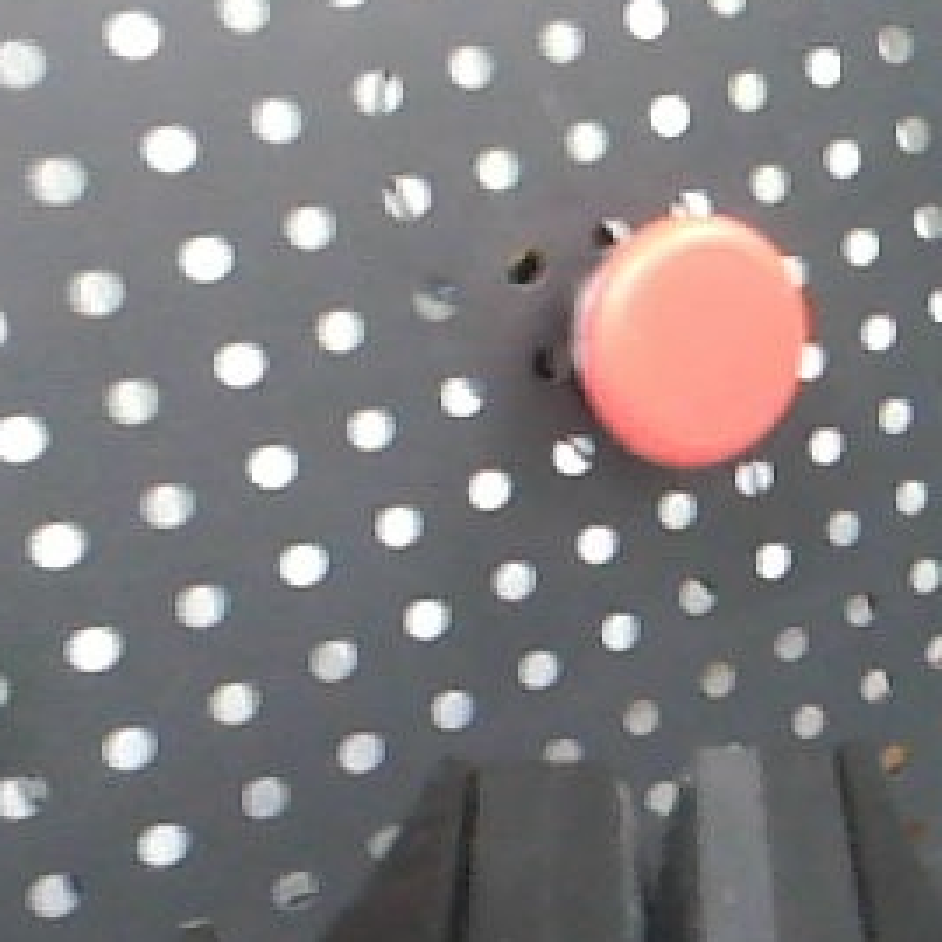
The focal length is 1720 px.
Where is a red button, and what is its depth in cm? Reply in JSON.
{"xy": [695, 330], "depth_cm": 26.1}
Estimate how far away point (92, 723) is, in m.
0.249
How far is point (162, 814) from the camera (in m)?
0.255
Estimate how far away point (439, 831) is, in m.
0.101
